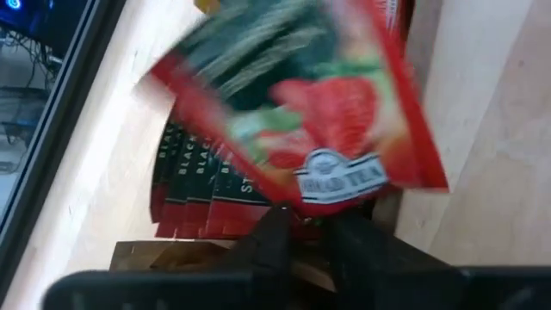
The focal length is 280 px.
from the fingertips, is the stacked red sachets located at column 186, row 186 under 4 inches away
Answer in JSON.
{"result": true}
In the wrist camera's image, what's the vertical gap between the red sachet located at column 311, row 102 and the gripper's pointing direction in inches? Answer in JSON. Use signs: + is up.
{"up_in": 1.7}
